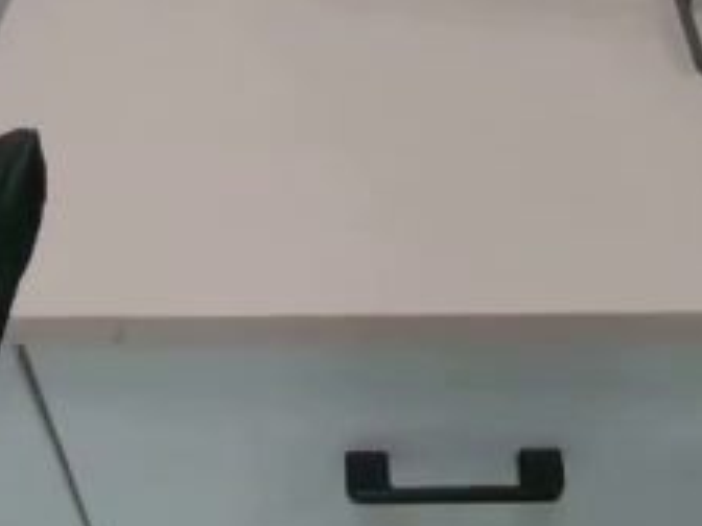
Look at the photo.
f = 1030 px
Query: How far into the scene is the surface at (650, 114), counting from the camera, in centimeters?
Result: Looks like 44.2 cm.
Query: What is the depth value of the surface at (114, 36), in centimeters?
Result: I'd estimate 48.0 cm.
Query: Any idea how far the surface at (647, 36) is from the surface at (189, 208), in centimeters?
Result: Straight line: 23.9 cm.
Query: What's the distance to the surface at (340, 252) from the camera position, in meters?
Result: 0.384 m or so.
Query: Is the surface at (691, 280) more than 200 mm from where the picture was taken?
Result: yes
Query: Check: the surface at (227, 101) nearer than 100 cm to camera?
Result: yes
